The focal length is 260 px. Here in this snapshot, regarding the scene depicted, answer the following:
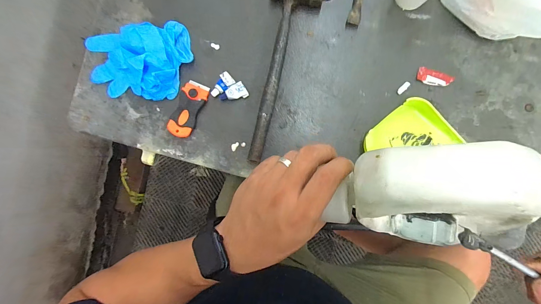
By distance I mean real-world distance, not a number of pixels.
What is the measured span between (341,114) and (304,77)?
3.52 inches

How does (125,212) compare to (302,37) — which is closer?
(302,37)

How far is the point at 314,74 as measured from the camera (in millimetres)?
442

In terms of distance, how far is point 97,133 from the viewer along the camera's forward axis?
469mm

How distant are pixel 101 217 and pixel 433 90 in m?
1.32

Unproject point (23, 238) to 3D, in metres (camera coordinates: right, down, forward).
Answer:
(-0.785, 0.274, 0.830)

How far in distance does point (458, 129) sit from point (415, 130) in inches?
2.79

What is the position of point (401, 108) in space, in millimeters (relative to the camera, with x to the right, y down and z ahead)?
(202, -67, 404)

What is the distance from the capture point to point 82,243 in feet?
3.51

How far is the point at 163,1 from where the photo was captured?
0.46m

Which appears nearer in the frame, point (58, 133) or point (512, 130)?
point (512, 130)

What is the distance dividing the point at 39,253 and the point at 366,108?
1113 mm

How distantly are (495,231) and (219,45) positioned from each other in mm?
443

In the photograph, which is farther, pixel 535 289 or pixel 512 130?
pixel 512 130

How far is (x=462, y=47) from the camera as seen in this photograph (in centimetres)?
42.2

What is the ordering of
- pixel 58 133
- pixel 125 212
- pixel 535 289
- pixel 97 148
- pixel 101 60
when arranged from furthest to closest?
pixel 125 212 → pixel 97 148 → pixel 58 133 → pixel 101 60 → pixel 535 289

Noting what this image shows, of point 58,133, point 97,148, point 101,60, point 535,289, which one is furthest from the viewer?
point 97,148

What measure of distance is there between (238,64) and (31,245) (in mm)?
945

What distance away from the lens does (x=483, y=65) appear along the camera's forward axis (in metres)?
0.42

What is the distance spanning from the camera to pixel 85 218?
1.09m

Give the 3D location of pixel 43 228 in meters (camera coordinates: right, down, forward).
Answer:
(-0.796, 0.268, 0.920)

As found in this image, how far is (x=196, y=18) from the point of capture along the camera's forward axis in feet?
1.50

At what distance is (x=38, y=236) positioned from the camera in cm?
88.9
